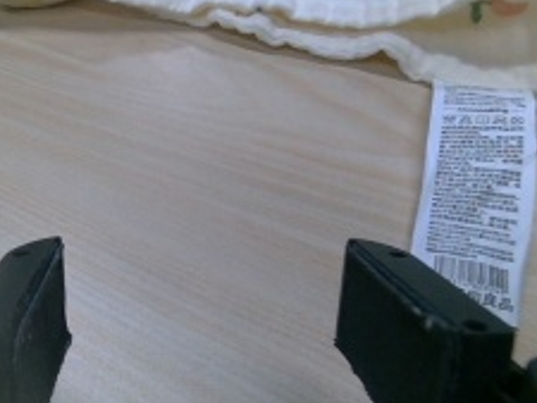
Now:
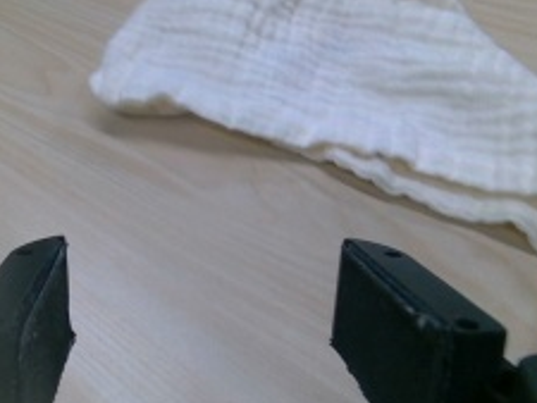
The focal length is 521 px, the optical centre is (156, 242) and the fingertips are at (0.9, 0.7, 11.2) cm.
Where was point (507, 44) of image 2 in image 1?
out of view
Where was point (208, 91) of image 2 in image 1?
out of view
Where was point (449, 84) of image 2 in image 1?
out of view
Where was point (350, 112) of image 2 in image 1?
out of view
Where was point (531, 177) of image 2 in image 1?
[396, 8]
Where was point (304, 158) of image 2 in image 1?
[189, 26]
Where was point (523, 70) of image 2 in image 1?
out of view
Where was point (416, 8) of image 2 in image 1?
out of view
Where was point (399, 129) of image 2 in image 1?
out of view
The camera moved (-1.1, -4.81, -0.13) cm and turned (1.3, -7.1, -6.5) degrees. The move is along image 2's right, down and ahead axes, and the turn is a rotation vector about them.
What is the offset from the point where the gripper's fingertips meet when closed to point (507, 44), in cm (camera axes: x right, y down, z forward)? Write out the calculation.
Same point in image 1: out of view, so can't triangulate
Depth by eye ≈ 25.1 cm
Right of the camera ≈ 17.1 cm
Down from the camera ≈ -9.7 cm
Offset = (right, down, depth) - fingertips = (17.1, -9.7, 25.1) - (0.9, 0.7, 11.2) = (16.2, -10.4, 13.9) cm
Is that point where the fingertips would close? no
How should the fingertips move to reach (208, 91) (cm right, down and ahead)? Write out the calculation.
Same point in image 1: out of view, so can't triangulate
Depth by eye ≈ 22.9 cm
Right of the camera = (x - centre x) × depth / focal length = (208 - 156) × 22.9 / 521 = 2.3 cm
Down from the camera = (y - centre y) × depth / focal length = (91 - 242) × 22.9 / 521 = -6.6 cm
Offset = (right, down, depth) - fingertips = (2.3, -6.6, 22.9) - (0.9, 0.7, 11.2) = (1.4, -7.3, 11.7) cm
Is that point where the fingertips would close? no
